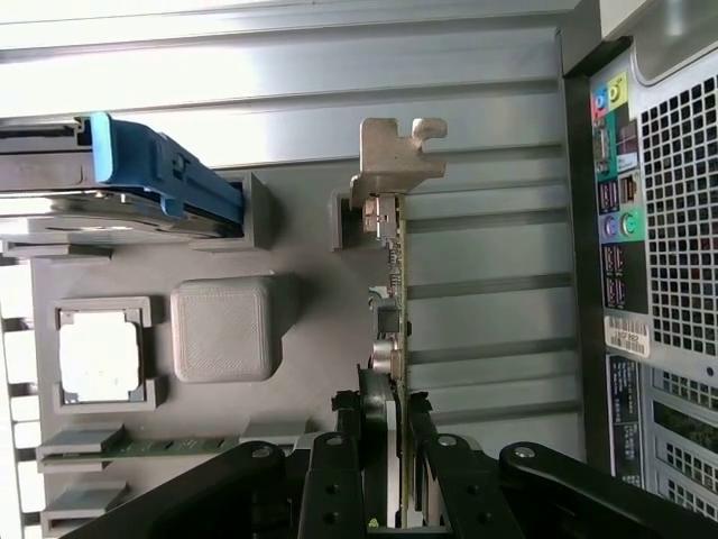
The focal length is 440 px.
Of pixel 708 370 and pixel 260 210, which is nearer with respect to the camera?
pixel 708 370

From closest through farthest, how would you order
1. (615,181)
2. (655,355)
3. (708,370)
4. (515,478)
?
1. (515,478)
2. (708,370)
3. (655,355)
4. (615,181)

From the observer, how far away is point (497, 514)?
0.073m

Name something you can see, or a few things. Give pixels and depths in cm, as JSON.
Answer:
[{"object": "silver bracket", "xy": [398, 157], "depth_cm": 12.8}]

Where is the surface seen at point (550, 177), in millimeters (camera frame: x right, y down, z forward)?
(117, -59, 267)

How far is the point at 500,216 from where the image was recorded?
0.879ft

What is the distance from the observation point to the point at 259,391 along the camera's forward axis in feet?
0.863

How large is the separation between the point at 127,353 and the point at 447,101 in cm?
23.7

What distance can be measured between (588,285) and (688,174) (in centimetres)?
8.2

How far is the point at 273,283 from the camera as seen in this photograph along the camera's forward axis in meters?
0.132

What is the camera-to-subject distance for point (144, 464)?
26.3 centimetres

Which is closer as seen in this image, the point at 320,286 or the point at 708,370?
the point at 708,370

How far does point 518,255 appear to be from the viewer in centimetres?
26.8

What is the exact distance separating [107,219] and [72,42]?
0.208 m

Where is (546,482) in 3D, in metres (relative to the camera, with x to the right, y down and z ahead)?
(0.039, 0.043, 0.090)

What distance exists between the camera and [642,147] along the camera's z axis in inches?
8.32

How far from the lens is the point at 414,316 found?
0.883ft

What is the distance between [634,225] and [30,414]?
1.189 feet
